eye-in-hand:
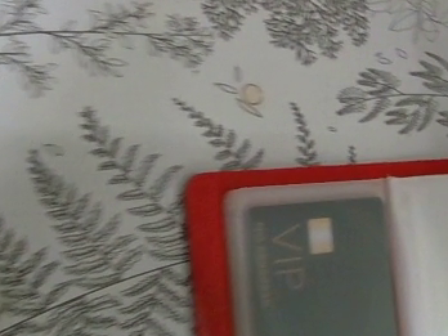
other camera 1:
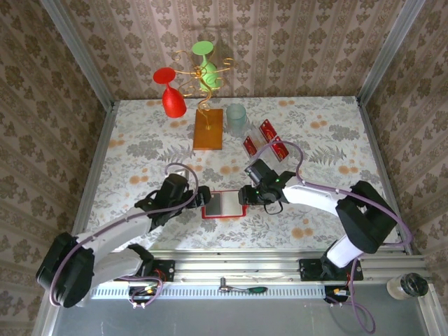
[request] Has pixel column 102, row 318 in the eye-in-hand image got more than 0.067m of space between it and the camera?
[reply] Yes
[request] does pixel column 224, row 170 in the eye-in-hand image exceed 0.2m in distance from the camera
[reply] No
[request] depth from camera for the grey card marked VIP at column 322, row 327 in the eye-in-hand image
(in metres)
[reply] ~0.163m
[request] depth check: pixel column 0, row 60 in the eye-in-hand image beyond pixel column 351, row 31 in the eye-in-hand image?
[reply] No
